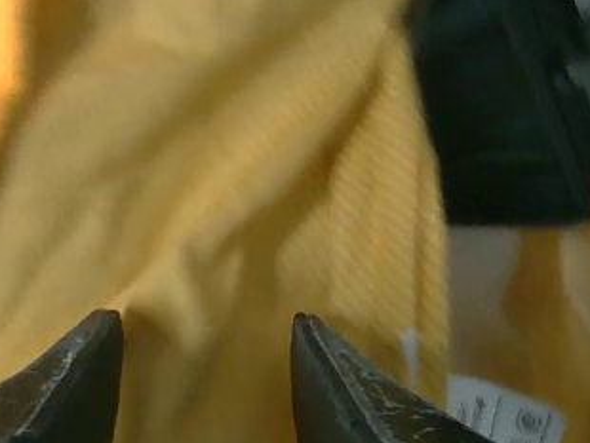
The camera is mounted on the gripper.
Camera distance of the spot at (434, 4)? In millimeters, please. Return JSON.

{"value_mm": 164}

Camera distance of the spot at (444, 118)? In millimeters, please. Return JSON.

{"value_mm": 184}

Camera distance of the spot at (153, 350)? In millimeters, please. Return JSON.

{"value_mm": 142}

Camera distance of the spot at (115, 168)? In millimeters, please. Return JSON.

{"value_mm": 153}

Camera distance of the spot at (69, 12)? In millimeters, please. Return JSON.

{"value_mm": 161}

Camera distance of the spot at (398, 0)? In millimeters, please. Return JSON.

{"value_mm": 166}

